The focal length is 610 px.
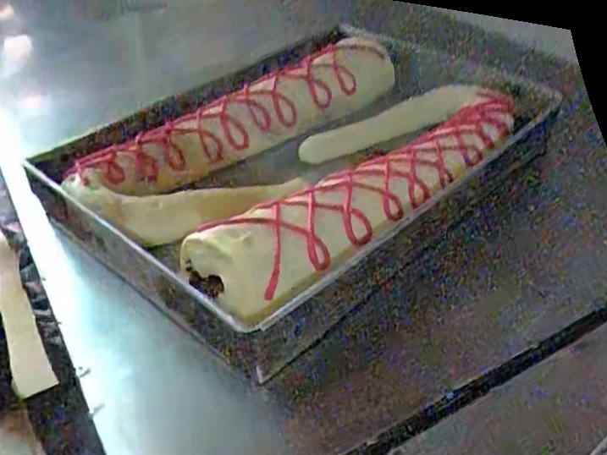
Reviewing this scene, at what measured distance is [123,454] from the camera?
446 millimetres

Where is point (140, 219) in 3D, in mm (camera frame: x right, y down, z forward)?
(-162, -8, 604)

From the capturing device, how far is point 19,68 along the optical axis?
2.928 ft

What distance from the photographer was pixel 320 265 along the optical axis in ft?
1.739

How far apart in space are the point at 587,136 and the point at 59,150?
56.2cm

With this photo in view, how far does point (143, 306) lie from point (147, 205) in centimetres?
10.5

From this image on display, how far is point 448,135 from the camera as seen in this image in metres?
0.684

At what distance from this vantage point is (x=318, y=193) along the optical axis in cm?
57.0

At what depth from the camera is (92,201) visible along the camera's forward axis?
23.91 inches

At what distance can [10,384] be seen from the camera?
5.091 ft

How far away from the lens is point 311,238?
0.536 m

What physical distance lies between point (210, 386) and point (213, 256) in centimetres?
10.3

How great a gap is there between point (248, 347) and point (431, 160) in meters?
0.317

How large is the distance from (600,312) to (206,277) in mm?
342

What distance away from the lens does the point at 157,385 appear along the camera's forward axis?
486 mm

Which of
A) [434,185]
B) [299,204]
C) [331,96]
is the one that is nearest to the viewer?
[299,204]

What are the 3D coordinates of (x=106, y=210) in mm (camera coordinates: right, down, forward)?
(-199, -18, 613)

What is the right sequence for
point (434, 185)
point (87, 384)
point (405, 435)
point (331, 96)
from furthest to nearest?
point (331, 96)
point (434, 185)
point (87, 384)
point (405, 435)

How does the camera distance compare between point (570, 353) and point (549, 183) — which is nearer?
point (570, 353)

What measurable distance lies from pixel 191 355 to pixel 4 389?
129.5 centimetres

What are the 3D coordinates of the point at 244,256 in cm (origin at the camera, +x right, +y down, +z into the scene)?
(-4.9, 2.4, 50.4)

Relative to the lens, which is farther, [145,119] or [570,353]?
[145,119]

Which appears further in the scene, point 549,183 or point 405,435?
point 549,183
